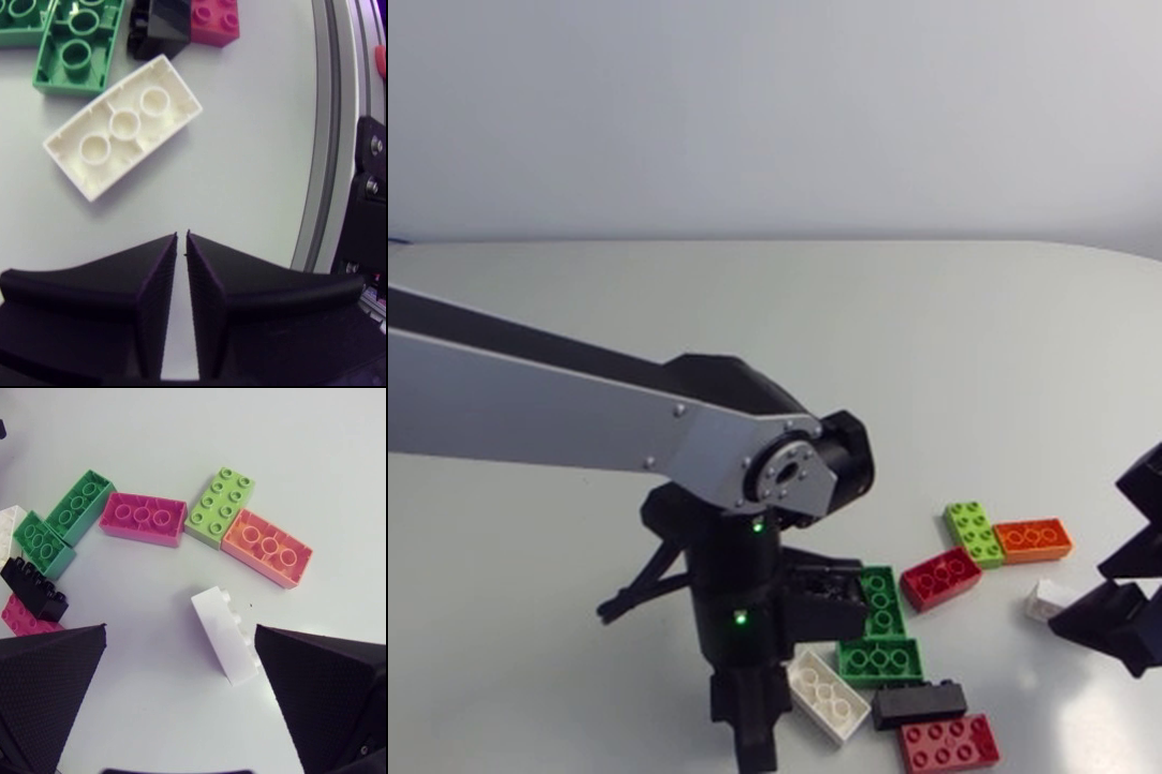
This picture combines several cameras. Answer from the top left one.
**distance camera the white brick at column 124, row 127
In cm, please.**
9.5 centimetres

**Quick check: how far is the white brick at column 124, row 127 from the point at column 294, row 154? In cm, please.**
12.1 centimetres

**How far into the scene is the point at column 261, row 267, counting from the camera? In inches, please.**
2.7 inches

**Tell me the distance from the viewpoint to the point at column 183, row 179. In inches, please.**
5.2 inches

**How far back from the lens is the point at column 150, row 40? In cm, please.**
8.4 centimetres

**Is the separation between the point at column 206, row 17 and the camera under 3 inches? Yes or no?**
no

